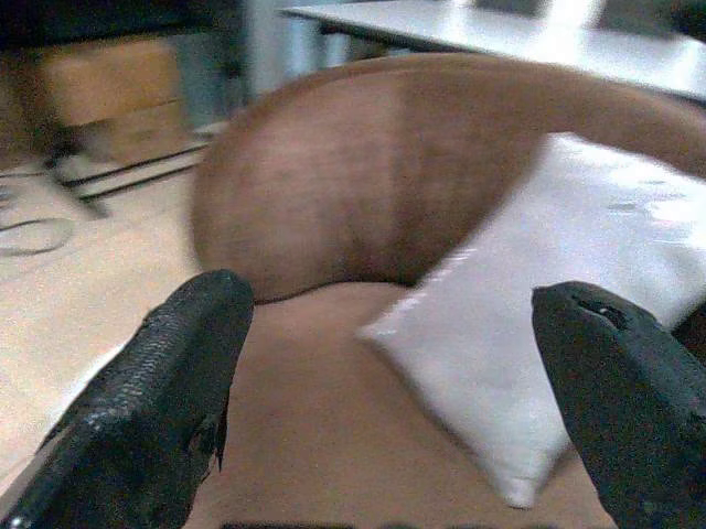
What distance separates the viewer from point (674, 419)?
0.208ft

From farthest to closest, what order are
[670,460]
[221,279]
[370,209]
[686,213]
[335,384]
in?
1. [370,209]
2. [335,384]
3. [686,213]
4. [221,279]
5. [670,460]

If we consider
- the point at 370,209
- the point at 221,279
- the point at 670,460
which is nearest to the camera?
the point at 670,460

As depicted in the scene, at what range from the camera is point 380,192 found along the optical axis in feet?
2.38

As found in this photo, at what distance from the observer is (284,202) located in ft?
2.24

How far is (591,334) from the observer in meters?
0.08

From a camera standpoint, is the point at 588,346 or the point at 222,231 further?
the point at 222,231

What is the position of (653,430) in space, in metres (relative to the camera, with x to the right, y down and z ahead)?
(0.044, 0.025, 0.066)

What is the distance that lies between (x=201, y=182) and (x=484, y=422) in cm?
48.8

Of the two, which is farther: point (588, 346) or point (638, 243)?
point (638, 243)

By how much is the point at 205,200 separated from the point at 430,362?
38.6 centimetres

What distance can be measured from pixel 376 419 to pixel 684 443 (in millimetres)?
527

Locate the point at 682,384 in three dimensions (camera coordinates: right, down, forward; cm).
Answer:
(4.8, 1.8, 6.6)

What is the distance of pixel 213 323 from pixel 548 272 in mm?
448

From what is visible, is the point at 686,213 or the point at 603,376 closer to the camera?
the point at 603,376

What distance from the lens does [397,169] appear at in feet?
2.33

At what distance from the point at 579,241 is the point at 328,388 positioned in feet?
1.15

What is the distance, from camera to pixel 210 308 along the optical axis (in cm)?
7.8

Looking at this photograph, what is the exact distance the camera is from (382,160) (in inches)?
27.59

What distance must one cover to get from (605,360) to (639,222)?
44.3cm

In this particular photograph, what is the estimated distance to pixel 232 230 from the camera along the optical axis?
0.65 m

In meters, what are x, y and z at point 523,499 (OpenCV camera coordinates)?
(0.175, 0.248, 0.469)

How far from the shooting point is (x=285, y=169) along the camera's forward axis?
0.67 meters
